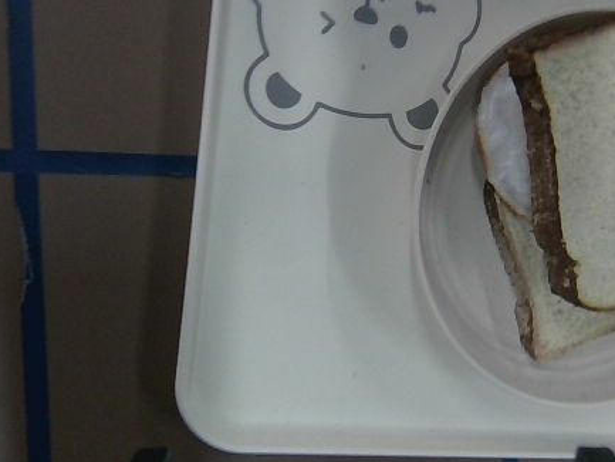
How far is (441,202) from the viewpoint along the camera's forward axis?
32.7 centimetres

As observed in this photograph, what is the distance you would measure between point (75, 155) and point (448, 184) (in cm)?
17.5

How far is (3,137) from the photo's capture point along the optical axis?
0.29 metres

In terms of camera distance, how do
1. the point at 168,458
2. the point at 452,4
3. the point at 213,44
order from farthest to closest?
the point at 452,4
the point at 213,44
the point at 168,458

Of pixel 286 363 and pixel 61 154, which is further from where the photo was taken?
pixel 286 363

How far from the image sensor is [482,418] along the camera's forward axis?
1.173 ft

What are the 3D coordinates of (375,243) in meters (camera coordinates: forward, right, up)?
(0.327, 0.034, -0.006)

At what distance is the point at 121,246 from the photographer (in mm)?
305

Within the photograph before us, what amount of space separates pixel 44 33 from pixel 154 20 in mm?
46

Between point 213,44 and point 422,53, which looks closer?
point 213,44

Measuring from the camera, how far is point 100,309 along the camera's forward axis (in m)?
0.31

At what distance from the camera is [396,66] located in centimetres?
31.2

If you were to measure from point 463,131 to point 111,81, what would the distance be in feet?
0.54

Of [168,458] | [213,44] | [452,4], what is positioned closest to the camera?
[168,458]

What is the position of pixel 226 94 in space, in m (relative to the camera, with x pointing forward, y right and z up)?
(0.299, -0.037, 0.062)

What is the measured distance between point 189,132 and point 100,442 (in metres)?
0.15

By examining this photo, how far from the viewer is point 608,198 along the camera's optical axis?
29.5 centimetres

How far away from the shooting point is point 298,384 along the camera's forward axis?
0.33m

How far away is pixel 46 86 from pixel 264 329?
0.488ft

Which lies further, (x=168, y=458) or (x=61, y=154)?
(x=61, y=154)

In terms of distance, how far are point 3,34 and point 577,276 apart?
0.27 metres

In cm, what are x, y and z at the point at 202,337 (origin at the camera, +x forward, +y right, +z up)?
(31.6, -5.0, -5.1)

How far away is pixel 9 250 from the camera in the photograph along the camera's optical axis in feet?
0.97
